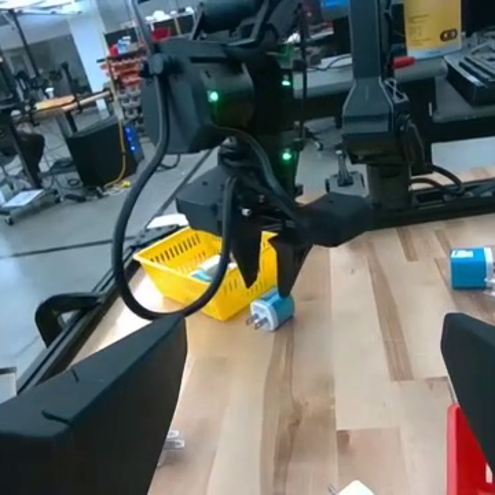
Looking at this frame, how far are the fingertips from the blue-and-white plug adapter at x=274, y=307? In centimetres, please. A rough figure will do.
The gap is 32 cm.
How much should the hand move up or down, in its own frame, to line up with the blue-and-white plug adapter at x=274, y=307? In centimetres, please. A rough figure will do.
The gripper should go 14 cm down.
